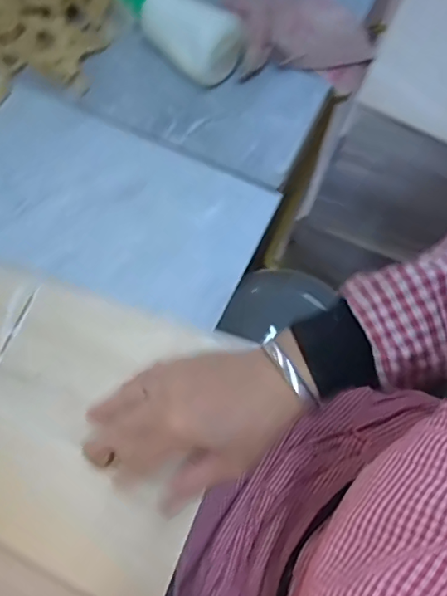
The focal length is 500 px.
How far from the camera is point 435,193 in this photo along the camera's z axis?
1.680 feet

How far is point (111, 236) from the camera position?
0.477 metres

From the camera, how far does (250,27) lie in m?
0.490

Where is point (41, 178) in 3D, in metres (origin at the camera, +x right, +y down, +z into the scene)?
(-0.177, -0.116, 0.487)

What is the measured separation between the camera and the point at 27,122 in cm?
50.1

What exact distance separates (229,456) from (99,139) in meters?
0.335

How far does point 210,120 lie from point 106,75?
121 millimetres

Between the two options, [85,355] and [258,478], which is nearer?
[85,355]

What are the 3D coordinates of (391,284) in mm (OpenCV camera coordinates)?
(109, -9, 322)

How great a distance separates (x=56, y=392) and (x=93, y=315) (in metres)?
0.070

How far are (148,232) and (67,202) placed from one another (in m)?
0.084

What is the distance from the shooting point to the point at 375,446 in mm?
462

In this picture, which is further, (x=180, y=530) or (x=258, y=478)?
(x=258, y=478)

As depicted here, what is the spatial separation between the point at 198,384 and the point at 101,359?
0.121 meters

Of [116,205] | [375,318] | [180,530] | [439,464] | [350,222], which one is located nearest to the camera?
[439,464]

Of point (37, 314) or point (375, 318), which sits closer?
point (375, 318)

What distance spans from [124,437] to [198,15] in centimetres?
39.0

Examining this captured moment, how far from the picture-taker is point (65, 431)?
404mm

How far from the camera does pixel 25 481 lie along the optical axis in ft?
1.301

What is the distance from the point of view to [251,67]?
0.505 metres

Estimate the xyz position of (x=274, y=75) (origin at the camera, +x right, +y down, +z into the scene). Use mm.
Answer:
(53, -228, 510)

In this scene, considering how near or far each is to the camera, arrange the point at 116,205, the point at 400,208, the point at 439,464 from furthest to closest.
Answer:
1. the point at 400,208
2. the point at 116,205
3. the point at 439,464

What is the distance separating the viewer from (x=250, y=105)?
50.4 cm
